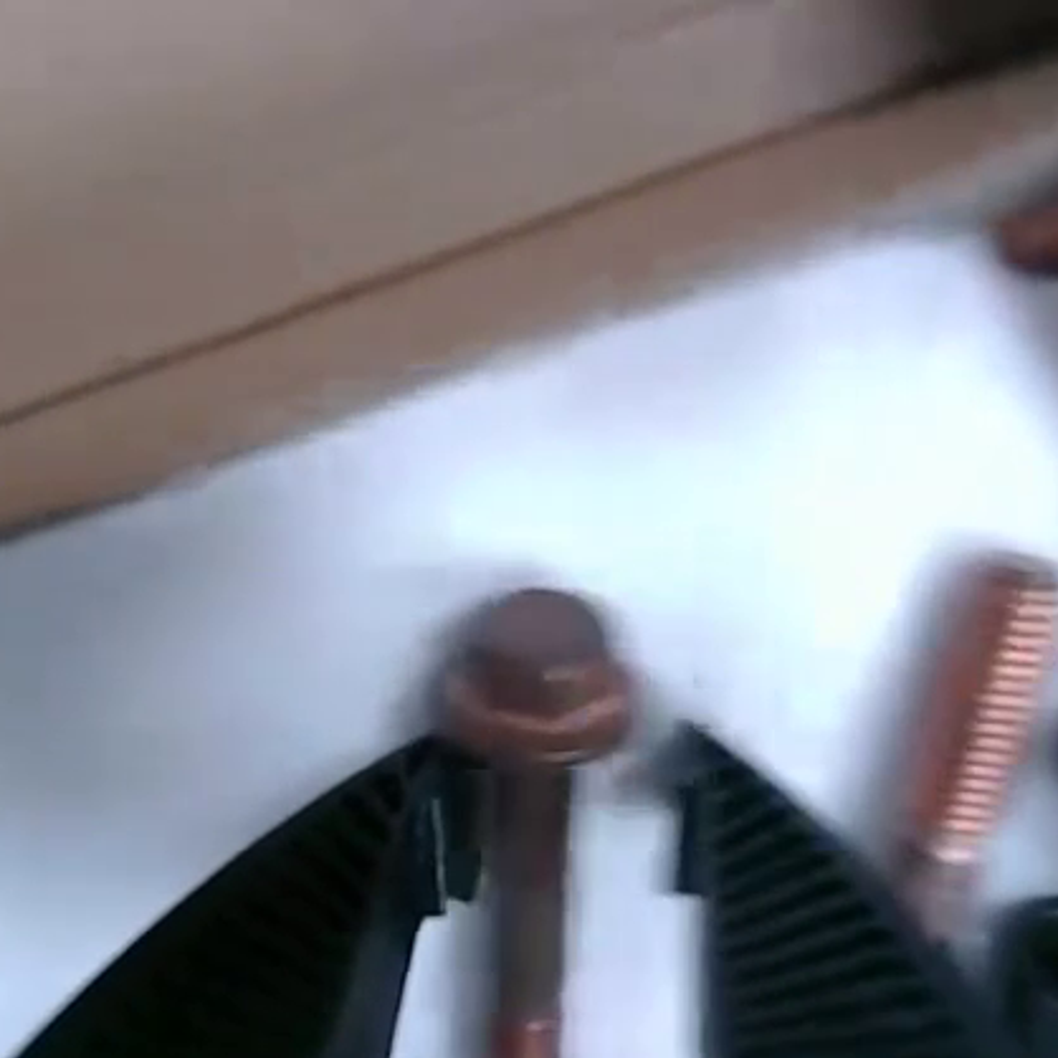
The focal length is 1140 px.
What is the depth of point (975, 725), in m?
0.11
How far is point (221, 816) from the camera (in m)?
0.12
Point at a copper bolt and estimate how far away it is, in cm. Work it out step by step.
Location: (978, 707)
Edge pixels: (914, 726), (1018, 759)
Size in the image = √((1018 − 914)² + (759 − 726)²) = 109 px
Physical size ≈ 1.0 cm
Distance from the camera = focal length × physical size ÷ size in the image = 1140 × 1.0 ÷ 109 = 10.5 cm
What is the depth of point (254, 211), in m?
0.10
